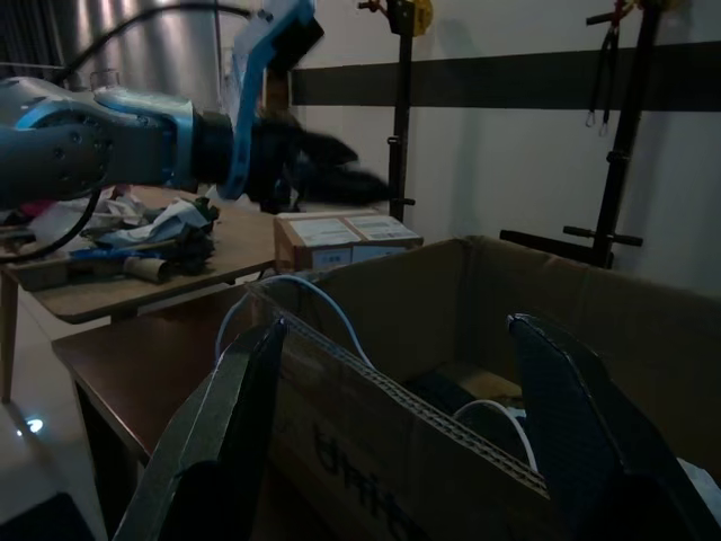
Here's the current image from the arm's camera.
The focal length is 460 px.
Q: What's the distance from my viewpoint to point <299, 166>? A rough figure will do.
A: 0.33 m
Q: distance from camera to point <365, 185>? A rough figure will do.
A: 0.35 m
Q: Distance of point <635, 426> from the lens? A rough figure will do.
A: 0.07 m
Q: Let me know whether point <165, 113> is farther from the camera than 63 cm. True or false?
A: false
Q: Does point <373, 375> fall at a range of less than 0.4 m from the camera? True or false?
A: true
